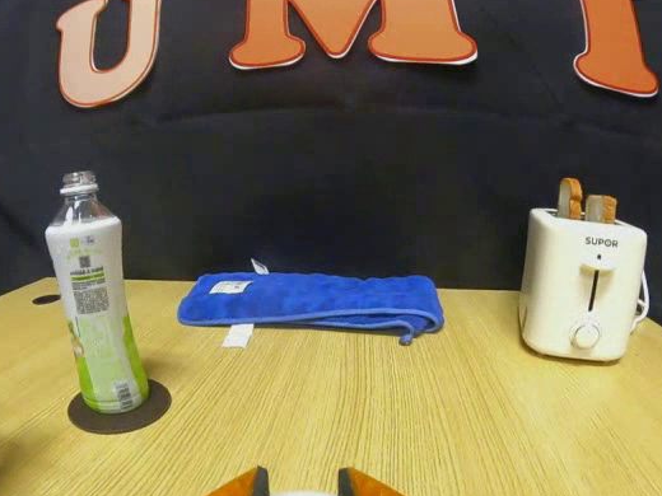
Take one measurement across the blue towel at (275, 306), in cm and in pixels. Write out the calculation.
Real size: about 36.3 cm
Opposite edges: (181, 304), (442, 311)
Size in pixels = sqrt((442 - 181)^2 + (311 - 304)^2) = 261 px
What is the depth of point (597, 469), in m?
0.212
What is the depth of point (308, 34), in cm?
51.2
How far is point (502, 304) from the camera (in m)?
0.587
